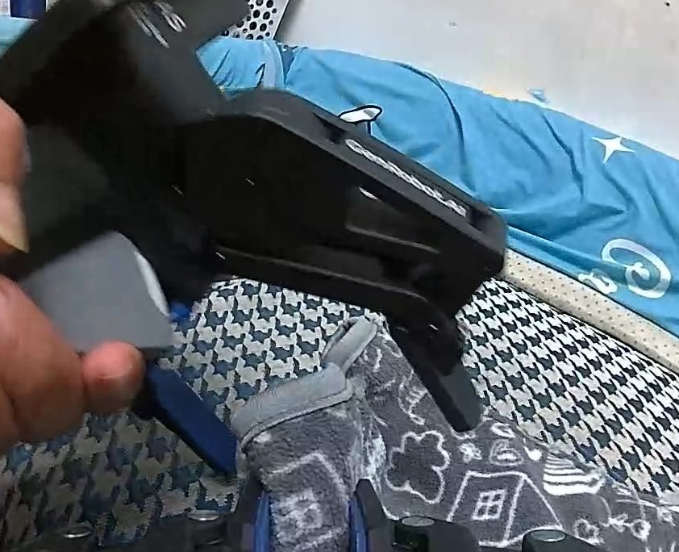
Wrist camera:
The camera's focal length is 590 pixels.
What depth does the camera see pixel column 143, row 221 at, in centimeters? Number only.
15
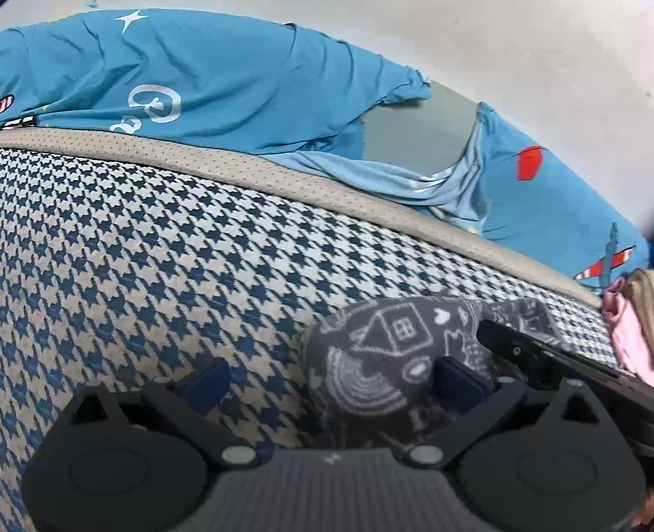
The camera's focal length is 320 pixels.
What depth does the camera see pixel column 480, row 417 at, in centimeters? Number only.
7
